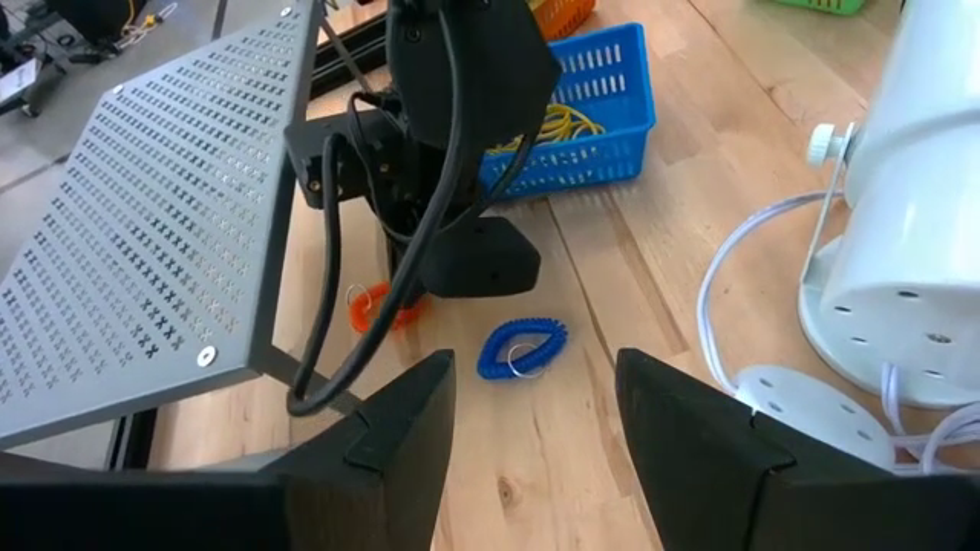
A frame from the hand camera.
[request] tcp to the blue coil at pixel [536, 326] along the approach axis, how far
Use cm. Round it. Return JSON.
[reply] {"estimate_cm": 19}
